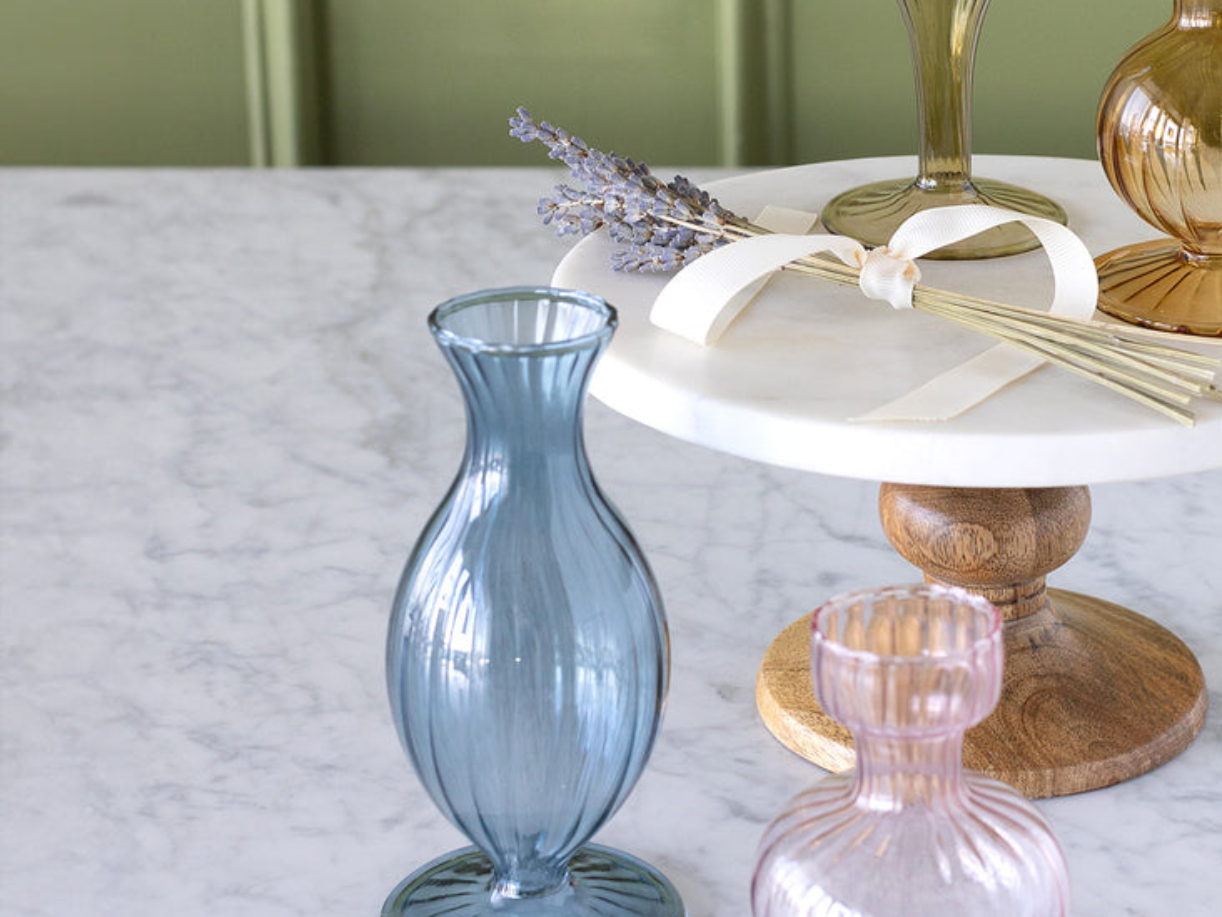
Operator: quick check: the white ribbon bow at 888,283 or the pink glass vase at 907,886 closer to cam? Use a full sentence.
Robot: Checking the white ribbon bow at 888,283 against the pink glass vase at 907,886, the one with less depth is the pink glass vase.
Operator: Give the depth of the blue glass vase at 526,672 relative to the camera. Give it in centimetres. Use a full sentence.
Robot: The camera sees the blue glass vase at 526,672 at a depth of 87.1 cm.
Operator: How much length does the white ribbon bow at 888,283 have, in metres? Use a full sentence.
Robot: Judging from the image, the white ribbon bow at 888,283 is about 0.121 m long.
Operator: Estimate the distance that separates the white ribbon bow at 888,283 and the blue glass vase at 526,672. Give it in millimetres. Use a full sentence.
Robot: The distance separating the white ribbon bow at 888,283 and the blue glass vase at 526,672 is roughly 165 mm.
